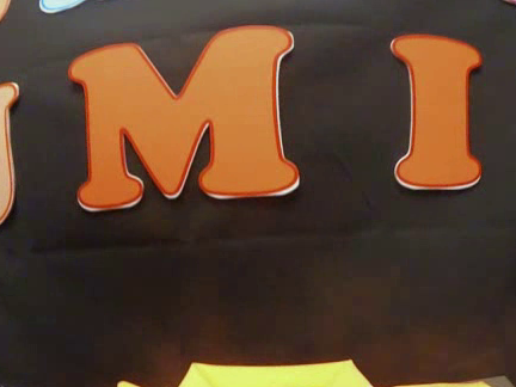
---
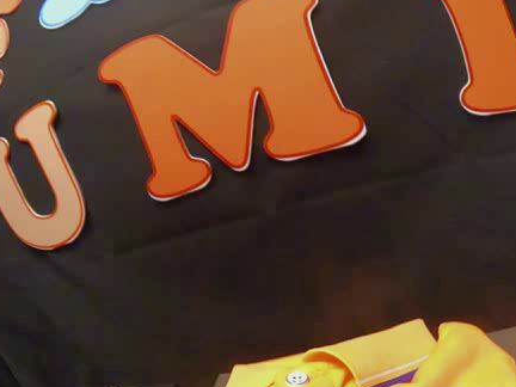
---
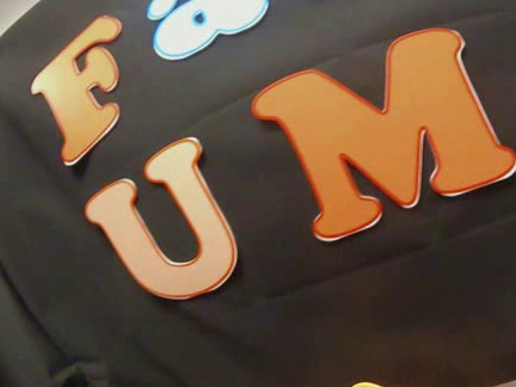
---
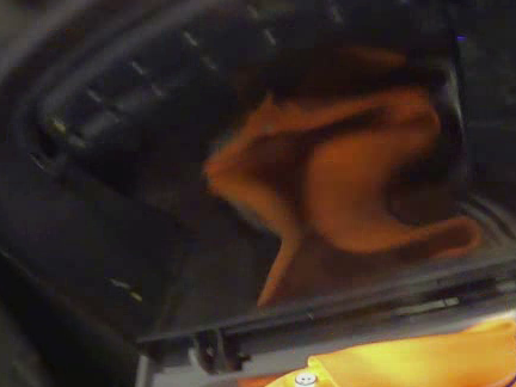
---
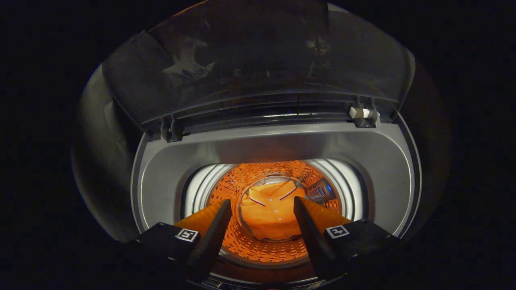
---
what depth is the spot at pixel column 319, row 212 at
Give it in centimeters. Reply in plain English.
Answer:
Depth: 10.4 centimeters.
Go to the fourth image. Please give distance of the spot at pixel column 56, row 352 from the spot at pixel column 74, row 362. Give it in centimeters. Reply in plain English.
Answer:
Approximately 4.2 centimeters.
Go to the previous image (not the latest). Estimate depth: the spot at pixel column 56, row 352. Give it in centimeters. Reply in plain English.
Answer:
Looks like 58.6 centimeters.
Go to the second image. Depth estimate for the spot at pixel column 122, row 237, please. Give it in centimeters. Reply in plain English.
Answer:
It's 71.9 centimeters away.
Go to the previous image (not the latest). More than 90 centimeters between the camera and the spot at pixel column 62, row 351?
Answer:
No.
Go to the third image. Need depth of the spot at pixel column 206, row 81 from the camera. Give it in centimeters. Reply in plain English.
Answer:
Close to 69.1 centimeters.
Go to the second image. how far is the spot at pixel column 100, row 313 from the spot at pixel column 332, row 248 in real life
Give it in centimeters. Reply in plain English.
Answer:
That's roughly 55.8 centimeters.
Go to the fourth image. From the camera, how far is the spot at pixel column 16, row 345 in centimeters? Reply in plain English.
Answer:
The spot at pixel column 16, row 345 sits about 52.4 centimeters away.
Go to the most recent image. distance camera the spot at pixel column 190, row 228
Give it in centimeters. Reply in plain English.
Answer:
Estimated at 7.3 centimeters.
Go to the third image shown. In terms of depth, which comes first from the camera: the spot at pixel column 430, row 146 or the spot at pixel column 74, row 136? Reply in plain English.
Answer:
The spot at pixel column 430, row 146.
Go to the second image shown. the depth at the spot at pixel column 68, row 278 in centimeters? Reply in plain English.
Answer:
Roughly 79.0 centimeters.
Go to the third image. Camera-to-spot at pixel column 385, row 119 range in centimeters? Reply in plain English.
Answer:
Depth: 60.3 centimeters.
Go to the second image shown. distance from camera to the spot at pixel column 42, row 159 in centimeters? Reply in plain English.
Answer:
That's 70.2 centimeters.
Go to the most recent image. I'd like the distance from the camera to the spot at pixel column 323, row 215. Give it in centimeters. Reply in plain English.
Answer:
The spot at pixel column 323, row 215 sits about 9.5 centimeters away.
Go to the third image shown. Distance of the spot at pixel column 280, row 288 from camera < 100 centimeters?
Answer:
Yes.
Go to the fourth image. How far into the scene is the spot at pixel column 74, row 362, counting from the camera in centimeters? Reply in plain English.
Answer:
The spot at pixel column 74, row 362 sits about 60.1 centimeters away.
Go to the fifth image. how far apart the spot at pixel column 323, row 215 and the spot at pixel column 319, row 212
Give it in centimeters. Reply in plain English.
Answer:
Looks like 0.9 centimeters.
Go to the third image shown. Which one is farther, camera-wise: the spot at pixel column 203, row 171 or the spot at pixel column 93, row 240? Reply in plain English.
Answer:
Farther: the spot at pixel column 93, row 240
